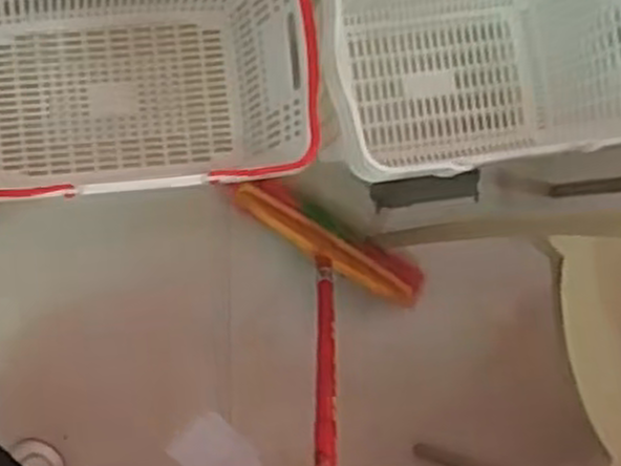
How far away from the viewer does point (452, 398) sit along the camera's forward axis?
129.1 centimetres

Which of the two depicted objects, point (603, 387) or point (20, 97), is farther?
point (20, 97)

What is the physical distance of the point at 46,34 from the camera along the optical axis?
1184 millimetres

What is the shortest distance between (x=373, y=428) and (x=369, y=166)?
438 mm

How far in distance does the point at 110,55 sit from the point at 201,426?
0.57 meters

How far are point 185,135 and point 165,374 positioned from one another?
35.6 cm

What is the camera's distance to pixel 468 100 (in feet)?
4.40

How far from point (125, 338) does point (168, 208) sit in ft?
0.67

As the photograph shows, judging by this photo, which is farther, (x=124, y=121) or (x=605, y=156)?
(x=605, y=156)

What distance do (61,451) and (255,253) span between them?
411mm

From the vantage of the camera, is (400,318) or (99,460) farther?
(400,318)

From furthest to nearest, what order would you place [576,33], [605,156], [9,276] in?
[605,156]
[576,33]
[9,276]

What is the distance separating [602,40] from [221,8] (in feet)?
1.69

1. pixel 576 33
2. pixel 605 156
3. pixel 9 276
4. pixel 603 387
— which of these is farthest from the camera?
pixel 605 156

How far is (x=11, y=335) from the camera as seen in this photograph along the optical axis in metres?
1.16

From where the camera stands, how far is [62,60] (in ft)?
3.91

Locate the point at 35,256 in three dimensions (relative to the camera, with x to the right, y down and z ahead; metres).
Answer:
(-0.399, 0.032, 1.161)

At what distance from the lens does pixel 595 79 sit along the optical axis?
1288mm

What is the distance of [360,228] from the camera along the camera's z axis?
132.6 centimetres

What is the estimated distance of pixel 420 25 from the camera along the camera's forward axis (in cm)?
129.5

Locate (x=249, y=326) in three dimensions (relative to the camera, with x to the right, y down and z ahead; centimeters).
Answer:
(-9.3, 13.8, 123.8)

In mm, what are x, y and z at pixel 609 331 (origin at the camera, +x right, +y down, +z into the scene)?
(280, 98, 901)

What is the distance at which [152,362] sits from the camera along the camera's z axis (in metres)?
1.22
